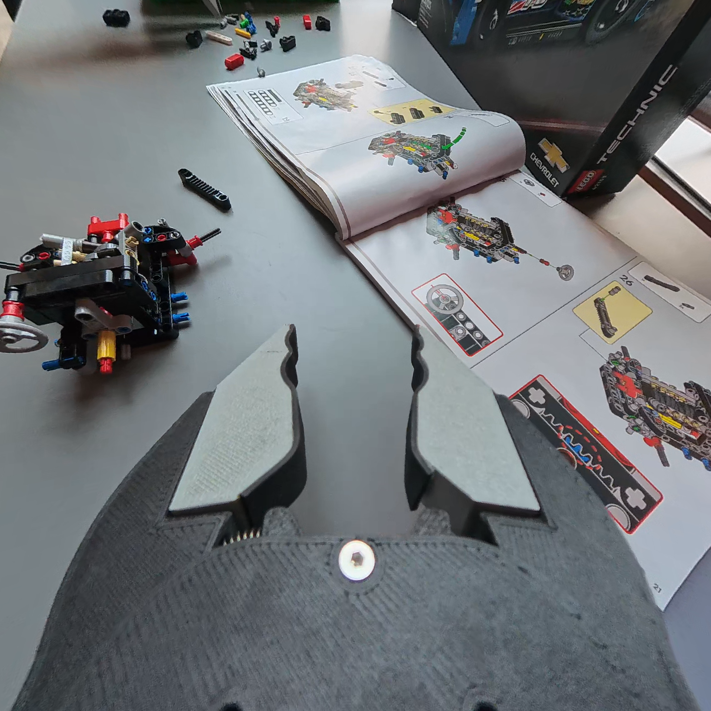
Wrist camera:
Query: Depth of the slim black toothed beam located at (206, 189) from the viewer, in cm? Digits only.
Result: 24
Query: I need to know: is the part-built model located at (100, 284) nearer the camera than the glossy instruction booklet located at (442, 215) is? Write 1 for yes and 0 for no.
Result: 1
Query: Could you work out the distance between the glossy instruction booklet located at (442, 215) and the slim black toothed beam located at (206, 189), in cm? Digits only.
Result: 19
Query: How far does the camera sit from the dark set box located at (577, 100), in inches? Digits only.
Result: 9
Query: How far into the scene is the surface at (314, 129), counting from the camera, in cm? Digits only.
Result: 28
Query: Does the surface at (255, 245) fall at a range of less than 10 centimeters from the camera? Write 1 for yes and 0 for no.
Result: 0
